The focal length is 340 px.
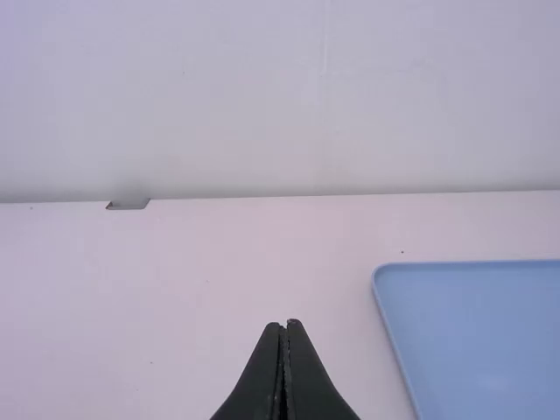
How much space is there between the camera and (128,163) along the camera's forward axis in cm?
56.8

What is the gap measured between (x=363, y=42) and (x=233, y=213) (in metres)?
0.312

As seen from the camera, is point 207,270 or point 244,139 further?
point 244,139

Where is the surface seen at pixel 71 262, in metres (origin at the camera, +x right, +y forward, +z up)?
(-0.269, 0.436, -0.061)

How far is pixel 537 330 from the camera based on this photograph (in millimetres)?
328

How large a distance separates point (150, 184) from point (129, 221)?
0.310ft

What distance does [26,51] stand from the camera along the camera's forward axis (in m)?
0.484

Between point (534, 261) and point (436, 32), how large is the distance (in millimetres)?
329

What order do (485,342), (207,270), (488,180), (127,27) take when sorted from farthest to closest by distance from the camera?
(488,180) > (127,27) > (207,270) > (485,342)

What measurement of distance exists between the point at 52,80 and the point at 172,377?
468 mm

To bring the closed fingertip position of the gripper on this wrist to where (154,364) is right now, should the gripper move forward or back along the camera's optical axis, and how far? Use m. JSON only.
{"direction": "forward", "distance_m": 0.213}

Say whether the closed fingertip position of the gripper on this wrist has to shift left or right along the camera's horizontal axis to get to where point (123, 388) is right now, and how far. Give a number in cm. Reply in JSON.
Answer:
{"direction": "left", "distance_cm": 13.4}

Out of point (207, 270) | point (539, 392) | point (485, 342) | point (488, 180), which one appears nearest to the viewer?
point (539, 392)

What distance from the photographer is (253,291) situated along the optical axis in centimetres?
38.6

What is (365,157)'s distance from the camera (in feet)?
1.866

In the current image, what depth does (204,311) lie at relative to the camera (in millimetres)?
361

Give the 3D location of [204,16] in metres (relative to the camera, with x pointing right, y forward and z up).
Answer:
(-0.105, 0.464, 0.270)

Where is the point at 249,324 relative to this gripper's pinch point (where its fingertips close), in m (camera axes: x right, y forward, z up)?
(-0.032, 0.251, -0.076)

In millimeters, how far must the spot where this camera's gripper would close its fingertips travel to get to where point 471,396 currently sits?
260

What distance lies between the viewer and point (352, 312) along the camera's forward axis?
357 mm

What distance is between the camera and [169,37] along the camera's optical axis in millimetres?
476

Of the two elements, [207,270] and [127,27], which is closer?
[207,270]

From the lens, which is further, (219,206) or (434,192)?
(434,192)

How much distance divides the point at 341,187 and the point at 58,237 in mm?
443

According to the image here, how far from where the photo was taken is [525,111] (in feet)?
1.749

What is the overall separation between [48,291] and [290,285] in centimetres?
27.7

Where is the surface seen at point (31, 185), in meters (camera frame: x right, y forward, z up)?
(-0.432, 0.586, 0.049)
